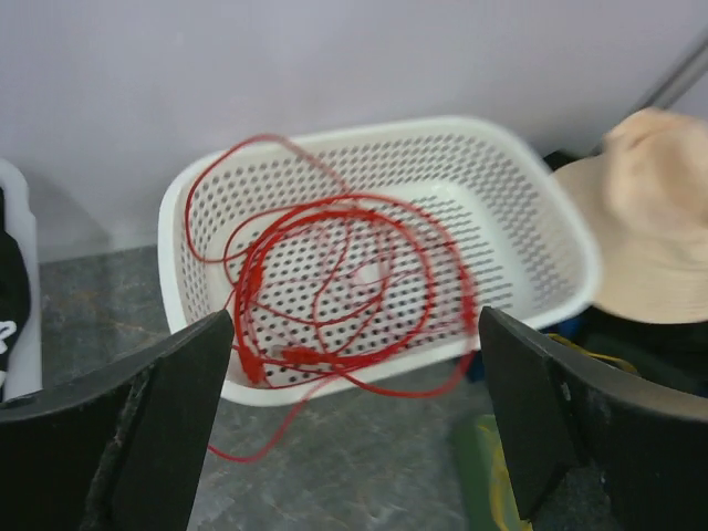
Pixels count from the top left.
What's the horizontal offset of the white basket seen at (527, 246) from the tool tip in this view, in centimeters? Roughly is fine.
Right: 17cm.
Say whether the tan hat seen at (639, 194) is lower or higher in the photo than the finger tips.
Higher.
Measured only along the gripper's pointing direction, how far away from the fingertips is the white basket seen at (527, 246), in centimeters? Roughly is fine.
Around 22cm.
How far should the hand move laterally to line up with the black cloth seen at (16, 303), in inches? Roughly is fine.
Left: 8in.
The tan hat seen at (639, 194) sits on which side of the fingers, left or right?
Right.
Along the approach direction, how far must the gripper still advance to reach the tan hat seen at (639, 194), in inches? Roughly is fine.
Around 10in.
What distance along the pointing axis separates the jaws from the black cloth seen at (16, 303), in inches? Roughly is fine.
Around 3in.
